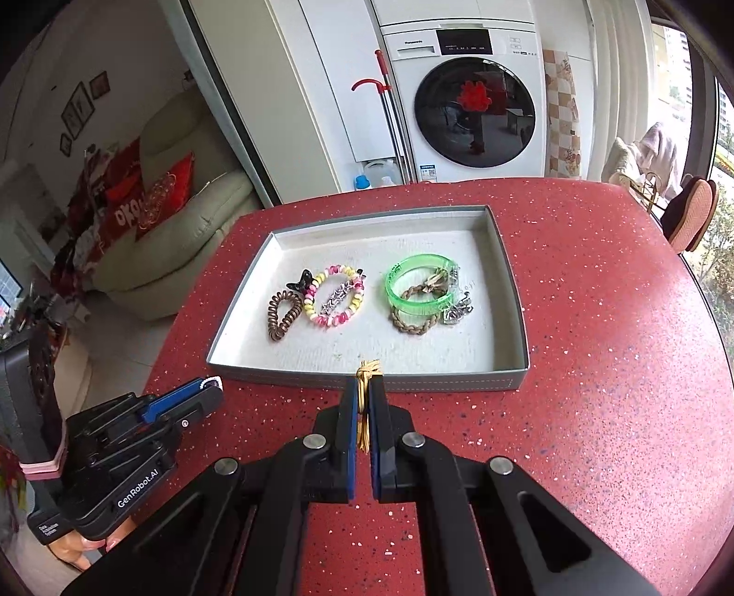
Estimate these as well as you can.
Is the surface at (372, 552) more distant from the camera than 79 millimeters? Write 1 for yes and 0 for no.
1
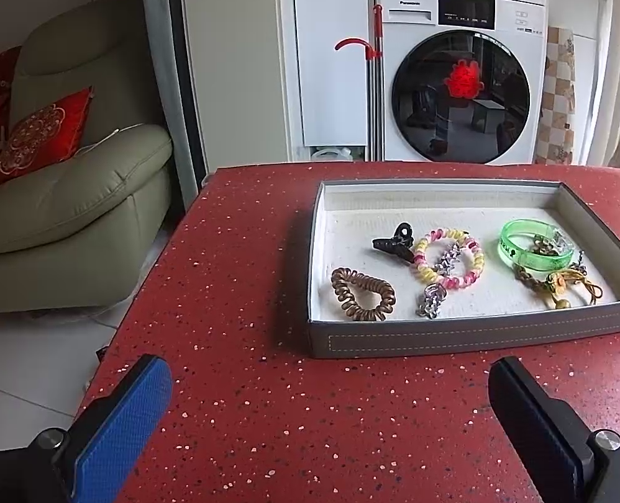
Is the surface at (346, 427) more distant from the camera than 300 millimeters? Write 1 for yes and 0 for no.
0
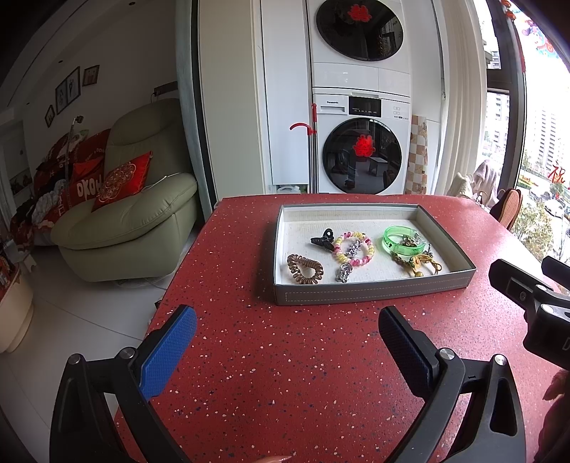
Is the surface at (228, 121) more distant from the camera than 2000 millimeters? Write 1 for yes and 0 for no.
0
